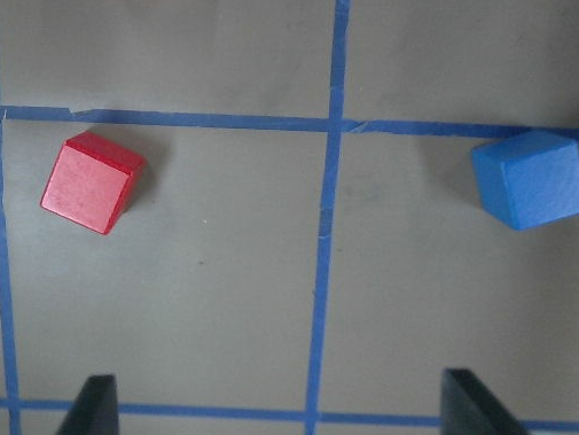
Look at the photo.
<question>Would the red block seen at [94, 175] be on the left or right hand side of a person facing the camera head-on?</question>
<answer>right</answer>
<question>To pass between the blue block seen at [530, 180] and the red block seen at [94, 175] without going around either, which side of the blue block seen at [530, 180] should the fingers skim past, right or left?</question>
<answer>left</answer>
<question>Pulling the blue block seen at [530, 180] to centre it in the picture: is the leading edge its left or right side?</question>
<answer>left</answer>
